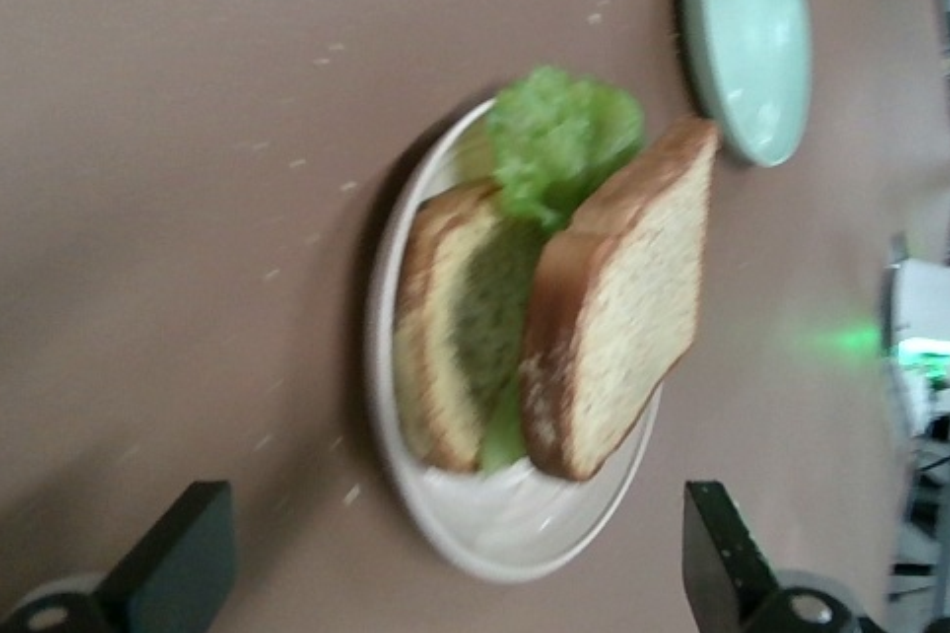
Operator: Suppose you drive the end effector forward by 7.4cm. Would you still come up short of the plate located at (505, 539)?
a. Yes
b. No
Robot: a. Yes
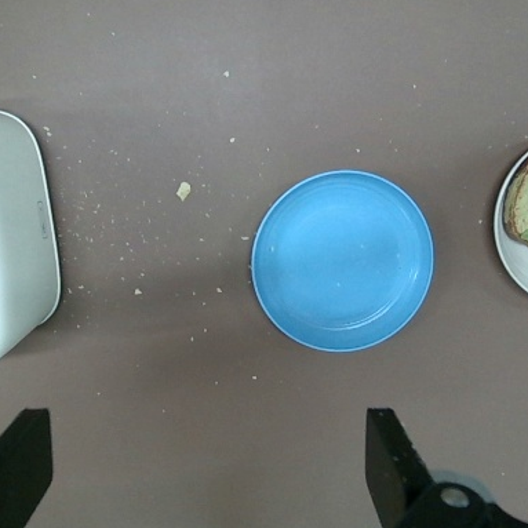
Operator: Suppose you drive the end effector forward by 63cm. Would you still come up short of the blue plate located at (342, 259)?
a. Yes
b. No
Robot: b. No
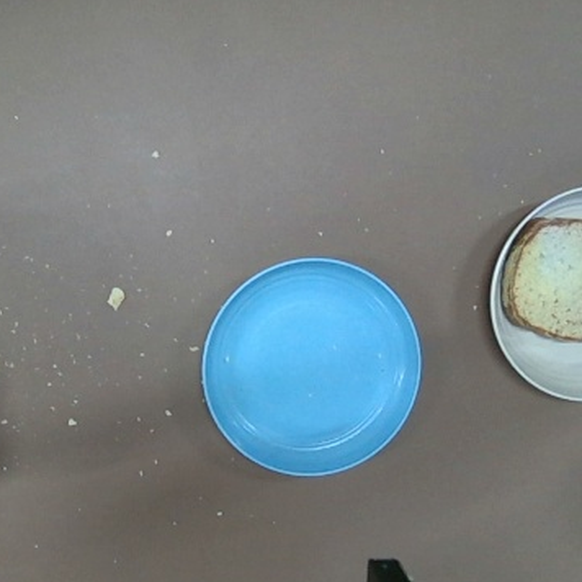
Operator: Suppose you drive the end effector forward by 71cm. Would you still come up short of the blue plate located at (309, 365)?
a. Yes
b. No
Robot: b. No
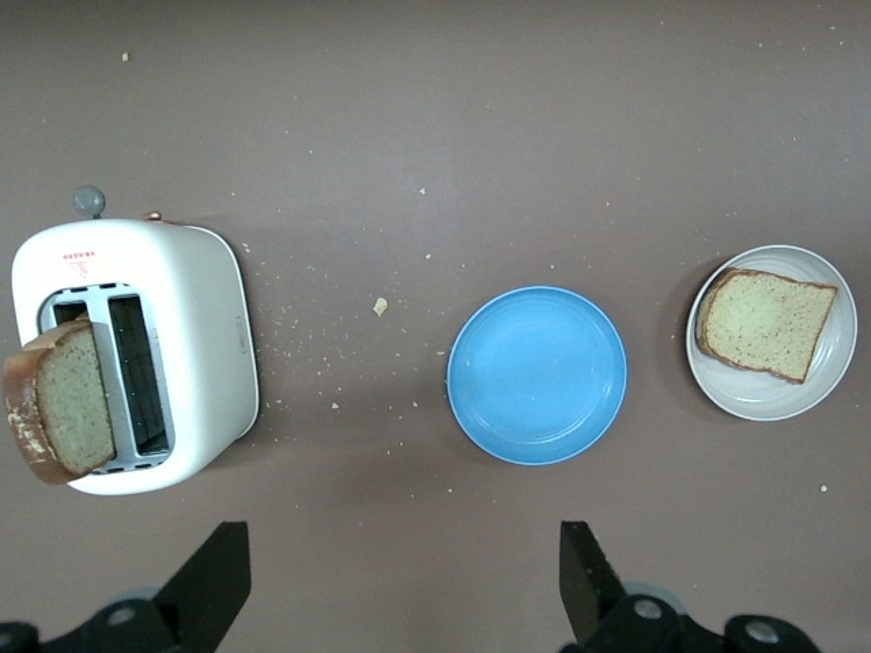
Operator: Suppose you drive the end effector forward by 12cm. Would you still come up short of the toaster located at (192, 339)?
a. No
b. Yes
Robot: b. Yes
